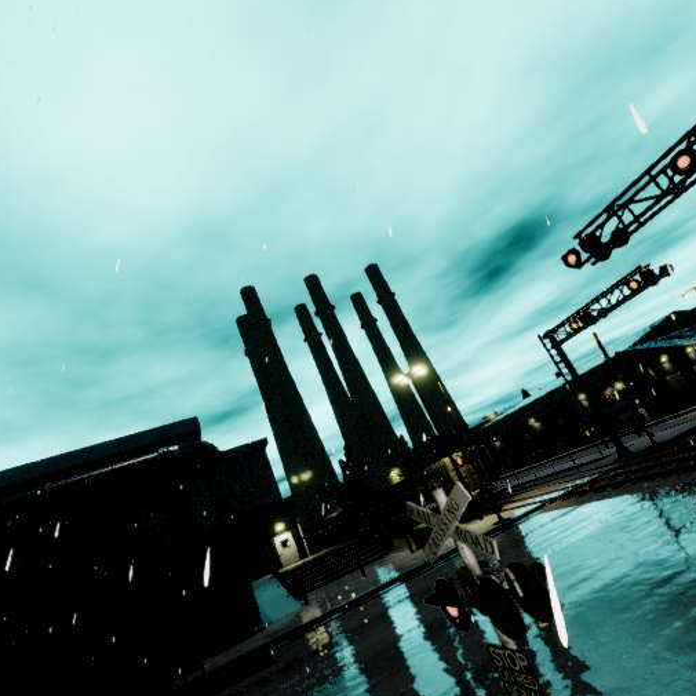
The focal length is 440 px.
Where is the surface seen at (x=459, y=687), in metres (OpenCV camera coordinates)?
(1.87, 5.79, 7.25)

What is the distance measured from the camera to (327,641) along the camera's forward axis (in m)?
13.7

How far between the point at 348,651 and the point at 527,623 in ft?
17.9

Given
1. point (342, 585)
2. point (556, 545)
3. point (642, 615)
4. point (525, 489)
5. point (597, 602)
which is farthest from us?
point (525, 489)

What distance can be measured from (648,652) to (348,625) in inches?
433

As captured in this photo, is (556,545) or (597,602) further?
(556,545)

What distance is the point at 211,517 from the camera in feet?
69.3

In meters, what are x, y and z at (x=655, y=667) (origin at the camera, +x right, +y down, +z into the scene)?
(3.98, 4.21, 5.74)

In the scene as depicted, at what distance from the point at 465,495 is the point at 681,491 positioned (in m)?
15.4

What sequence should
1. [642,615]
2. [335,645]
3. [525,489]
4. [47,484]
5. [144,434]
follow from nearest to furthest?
[642,615] → [335,645] → [47,484] → [144,434] → [525,489]

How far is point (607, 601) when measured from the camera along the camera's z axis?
8361 mm

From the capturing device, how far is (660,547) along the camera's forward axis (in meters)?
10.1

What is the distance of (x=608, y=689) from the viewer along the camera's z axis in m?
5.65

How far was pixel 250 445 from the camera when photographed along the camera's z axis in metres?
52.5

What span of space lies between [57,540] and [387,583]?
15181mm

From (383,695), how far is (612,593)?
4.86m

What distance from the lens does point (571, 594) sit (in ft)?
30.9

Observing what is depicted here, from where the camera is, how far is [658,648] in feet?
20.2

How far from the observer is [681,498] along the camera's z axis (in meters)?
13.7

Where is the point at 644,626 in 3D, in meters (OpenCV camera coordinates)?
(4.60, 4.40, 6.91)

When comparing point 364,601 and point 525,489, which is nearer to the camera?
point 364,601

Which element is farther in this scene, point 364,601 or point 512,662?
point 364,601

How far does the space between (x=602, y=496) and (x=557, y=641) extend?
13.3m
